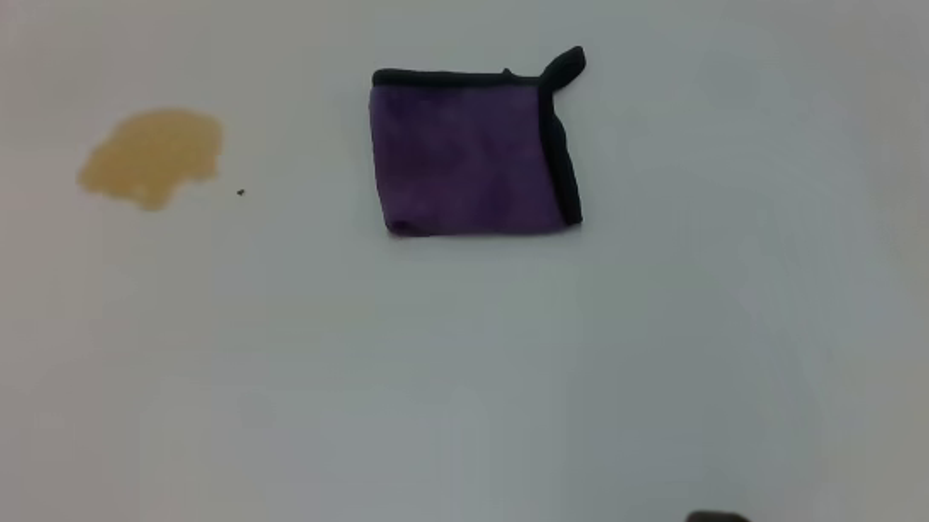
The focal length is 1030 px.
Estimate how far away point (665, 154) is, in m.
0.612
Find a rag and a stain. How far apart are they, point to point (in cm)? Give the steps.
Rag: pixel (469, 154), depth ≈ 59.6 cm
Stain: pixel (149, 157), depth ≈ 60.5 cm
Gap in the image plane ≈ 18.6 cm
Depth gap = 60.5 − 59.6 = 0.9 cm
Total distance = √(gap in the image plane² + depth gap²) = √(18.6² + 0.9²) = 18.6 cm
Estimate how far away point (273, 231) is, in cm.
57.9
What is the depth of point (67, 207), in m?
0.586
